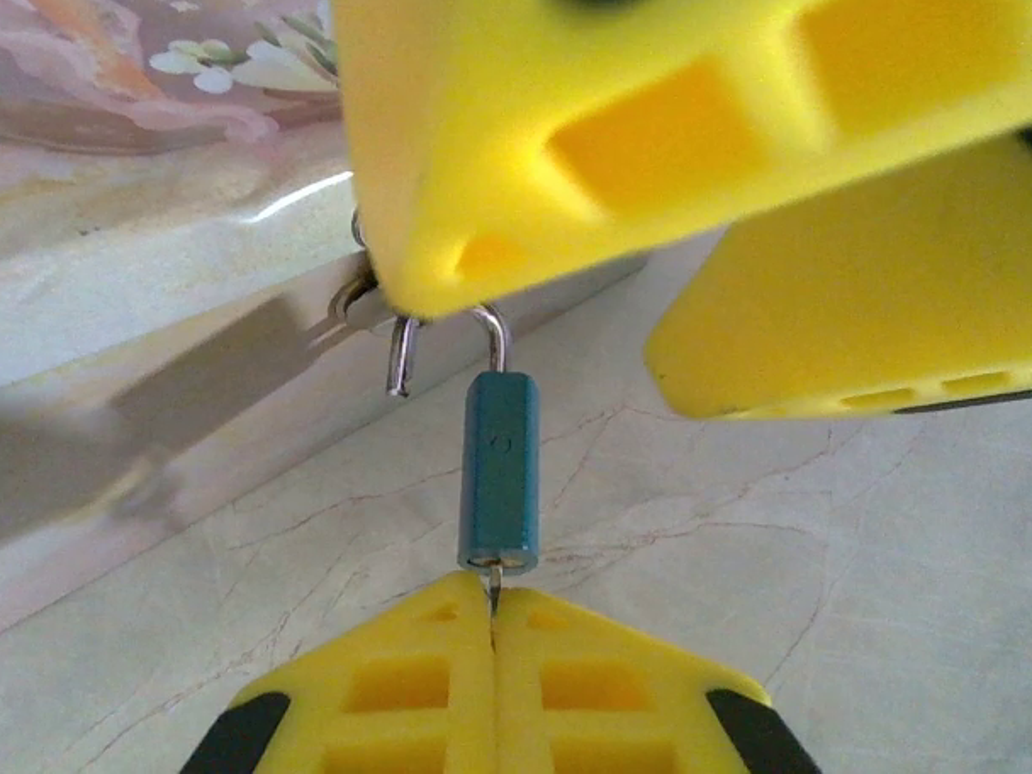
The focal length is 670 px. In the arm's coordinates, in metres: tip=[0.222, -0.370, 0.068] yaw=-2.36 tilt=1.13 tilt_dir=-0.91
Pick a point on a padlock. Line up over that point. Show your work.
Padlock: pixel (501, 469)
Spot straight below the gripper: (496, 621)
Gap right in the picture ≈ -0.002 m
Gap up in the picture ≈ 0.016 m
Picture right, in the arm's axes = (cos(yaw), sin(yaw)) = (cos(-2.36), sin(-2.36)) = (-0.710, -0.704)
Picture up, in the arm's axes = (-sin(yaw), cos(yaw)) = (0.704, -0.710)
Move = gap right × picture right + gap up × picture up = -0.002 × (-0.710, -0.704) + 0.016 × (0.704, -0.710) = (0.013, -0.010) m
New position = tip + move = (0.222, -0.370) + (0.013, -0.010) = (0.235, -0.380) m
Distance to move = √(0.013² + (-0.010)²) = 0.016 m
Lined up before the move (within 0.02 m)? 0.016 < 0.02, so yes
